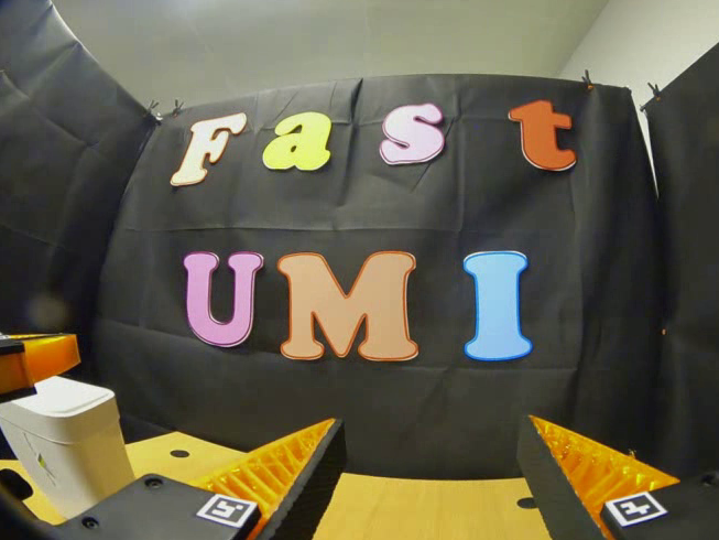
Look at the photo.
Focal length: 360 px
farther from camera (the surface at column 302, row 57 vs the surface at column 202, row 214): the surface at column 302, row 57
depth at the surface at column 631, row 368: 0.69m
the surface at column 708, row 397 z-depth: 0.47m
